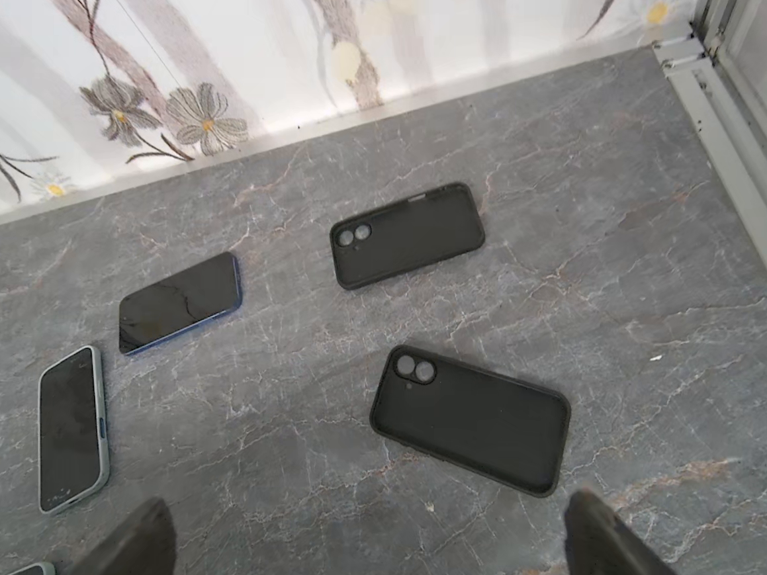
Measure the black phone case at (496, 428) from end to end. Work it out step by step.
True size: about 15.1 cm
Opposite edges: (377, 390), (563, 450)
Size in the image = sqrt((563 - 377)^2 + (450 - 390)^2) = 195 px
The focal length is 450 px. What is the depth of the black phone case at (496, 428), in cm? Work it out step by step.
Distance from the camera = focal length * true size / size in the image = 450 * 15.1 / 195 = 34.8 cm
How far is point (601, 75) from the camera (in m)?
0.474
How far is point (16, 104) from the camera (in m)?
0.567
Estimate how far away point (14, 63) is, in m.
0.523
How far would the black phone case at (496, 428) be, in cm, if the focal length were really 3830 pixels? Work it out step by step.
Distance from the camera = focal length * true size / size in the image = 3830 * 15.1 / 195 = 296.6 cm
